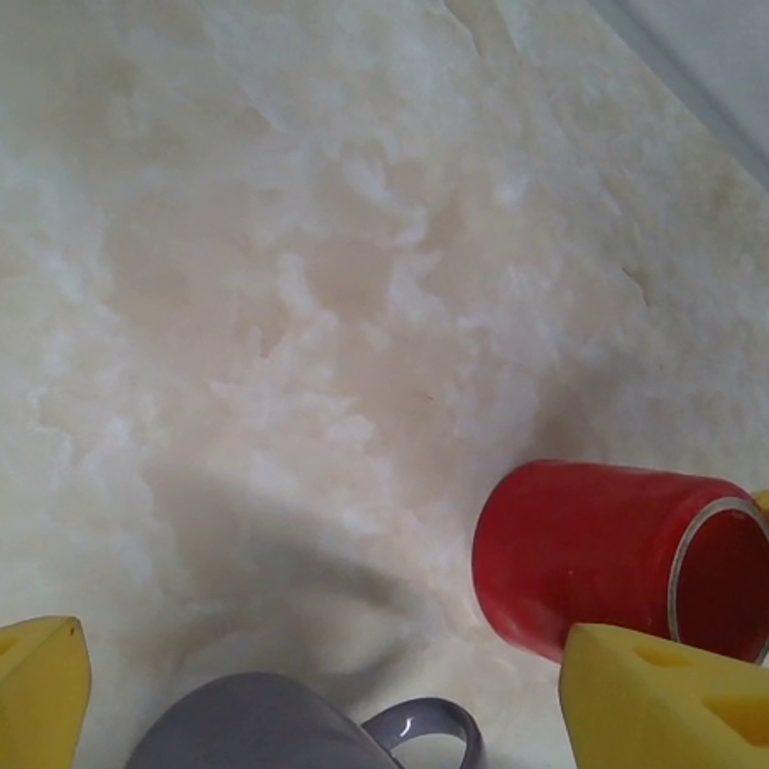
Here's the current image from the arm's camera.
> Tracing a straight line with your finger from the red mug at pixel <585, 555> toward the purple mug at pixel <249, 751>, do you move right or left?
left
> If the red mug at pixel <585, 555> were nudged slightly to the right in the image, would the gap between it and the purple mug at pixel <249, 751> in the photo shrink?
no
